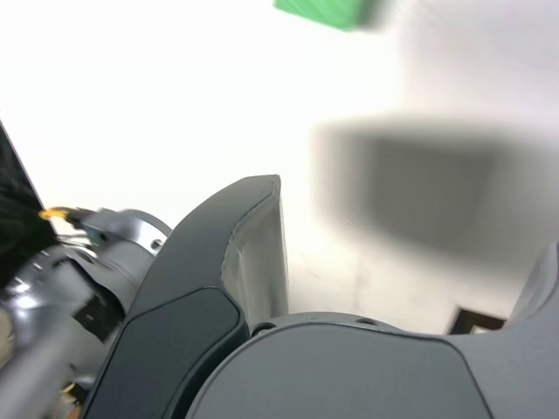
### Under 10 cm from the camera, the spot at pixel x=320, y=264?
no

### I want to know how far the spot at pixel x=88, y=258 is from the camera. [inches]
about 12.0 in

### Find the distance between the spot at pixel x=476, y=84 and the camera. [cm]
about 18.2 cm

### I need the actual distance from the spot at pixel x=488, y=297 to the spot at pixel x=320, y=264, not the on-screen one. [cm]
about 13.0 cm

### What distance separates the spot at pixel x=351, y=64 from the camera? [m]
about 0.200 m

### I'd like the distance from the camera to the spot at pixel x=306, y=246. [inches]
about 11.5 in

